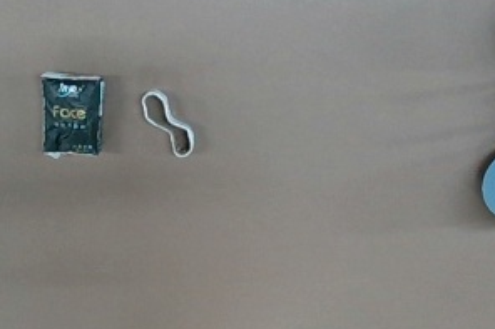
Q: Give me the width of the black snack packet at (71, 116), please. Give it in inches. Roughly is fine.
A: In reality, the black snack packet at (71, 116) is 2 inches wide.
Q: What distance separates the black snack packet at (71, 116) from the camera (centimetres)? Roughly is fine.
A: Along the camera's viewing axis, the black snack packet at (71, 116) is 59 centimetres out.
